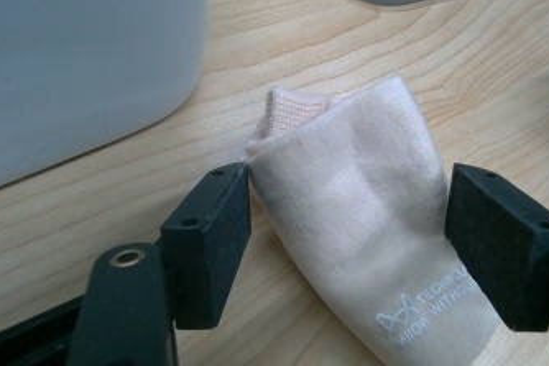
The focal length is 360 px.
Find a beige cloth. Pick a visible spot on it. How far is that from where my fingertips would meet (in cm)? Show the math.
Where the fingertips would meet: pixel (346, 193), depth ≈ 11.4 cm
Beige cloth: pixel (346, 164), depth ≈ 8.9 cm
Forward = object depth - fingertip depth = 8.9 - 11.4 = -2.5 cm
Right of the fingertips ≈ -0.2 cm
Down from the fingertips ≈ -0.9 cm
Distance = √(forward² + right² + down²) = √((-2.5)² + (-0.2)² + (-0.9)²) = 2.7 cm
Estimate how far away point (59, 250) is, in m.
0.102
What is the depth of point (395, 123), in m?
0.089
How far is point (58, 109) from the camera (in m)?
0.092
